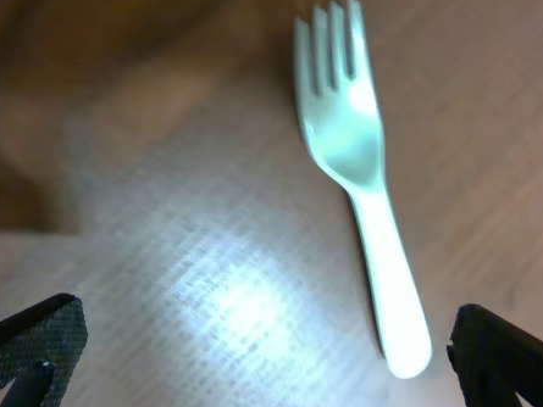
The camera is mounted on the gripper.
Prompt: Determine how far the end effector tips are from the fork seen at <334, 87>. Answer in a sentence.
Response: The gap between the jaw tips and the fork seen at <334, 87> is about 2.8 inches.

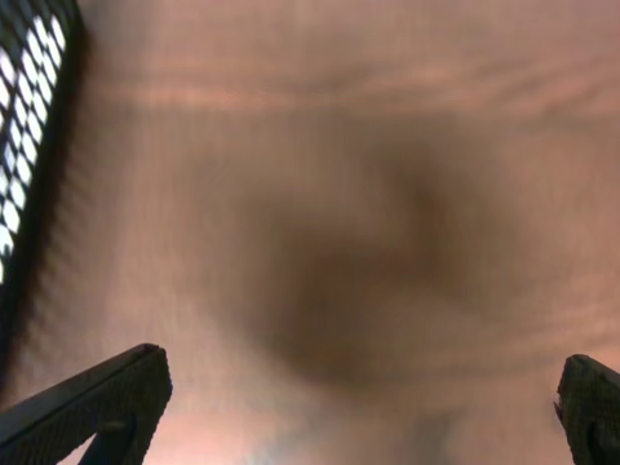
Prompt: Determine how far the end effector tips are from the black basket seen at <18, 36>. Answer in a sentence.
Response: The gap between the jaw tips and the black basket seen at <18, 36> is about 8.9 inches.

